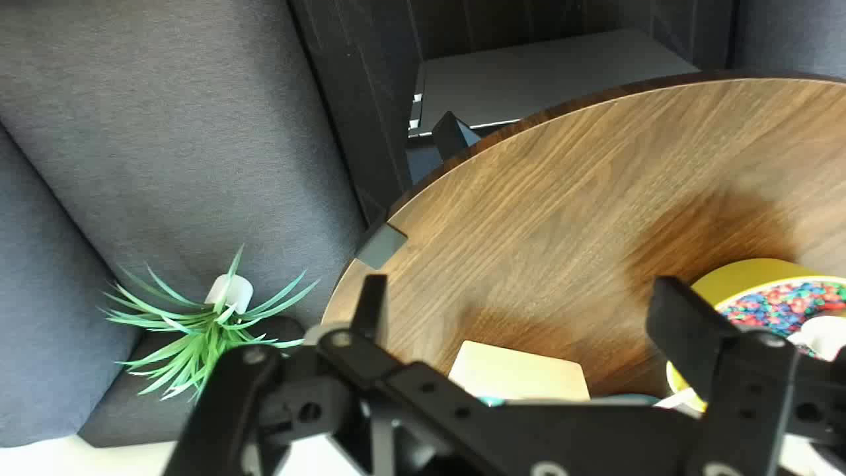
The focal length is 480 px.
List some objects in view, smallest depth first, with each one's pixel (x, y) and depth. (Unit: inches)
yellow bowl: [722, 287]; 16.4 in
gray sofa: [172, 136]; 41.6 in
green potted plant: [220, 324]; 50.5 in

